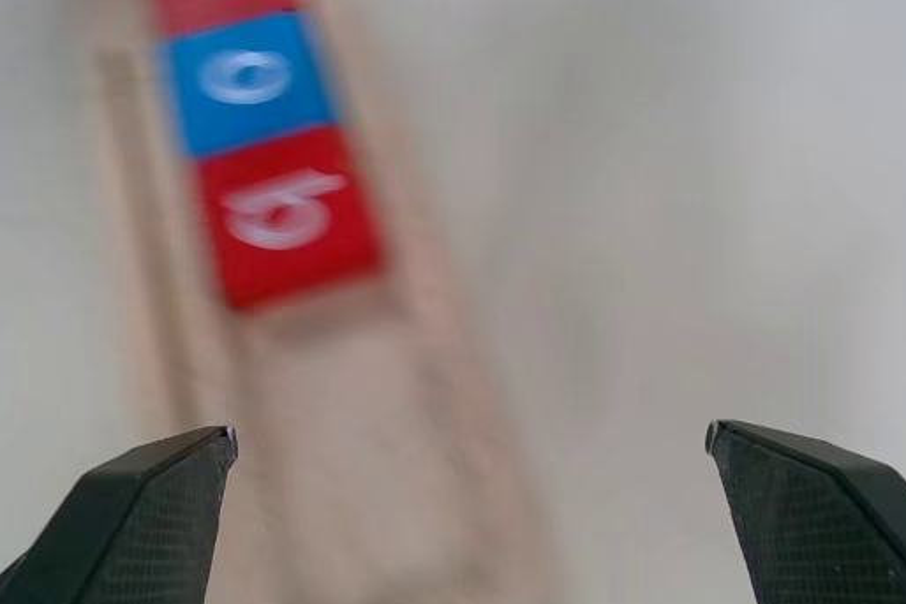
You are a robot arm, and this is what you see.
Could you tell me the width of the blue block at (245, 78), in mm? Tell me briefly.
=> The physical width of the blue block at (245, 78) comes out to 31mm.
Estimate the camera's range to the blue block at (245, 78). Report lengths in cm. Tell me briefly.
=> The estimated depth of the blue block at (245, 78) from the camera is 14.9cm.
